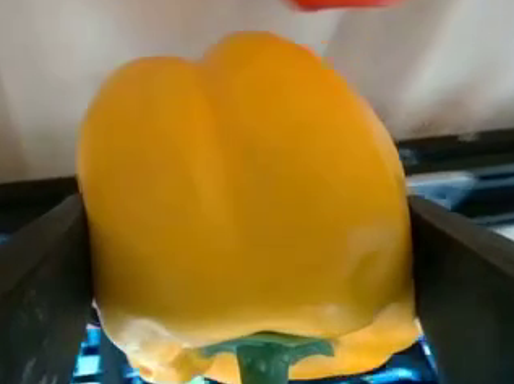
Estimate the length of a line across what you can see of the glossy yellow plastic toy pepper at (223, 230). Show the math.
Real size ≈ 5.5 cm
Edge pixels: (92, 247), (407, 207)
Size in the image = sqrt((407 - 92)^2 + (247 - 207)^2) = 318 px
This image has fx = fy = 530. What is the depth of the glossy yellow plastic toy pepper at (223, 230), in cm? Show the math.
Depth = focal length * real size / size in the image = 530 * 5.5 / 318 = 9.2 cm
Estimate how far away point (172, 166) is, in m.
0.089
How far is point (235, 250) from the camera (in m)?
0.084
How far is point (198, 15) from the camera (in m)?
0.161
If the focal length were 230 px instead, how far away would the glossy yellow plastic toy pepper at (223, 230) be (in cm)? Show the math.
Depth = focal length * real size / size in the image = 230 * 5.5 / 318 = 4.0 cm
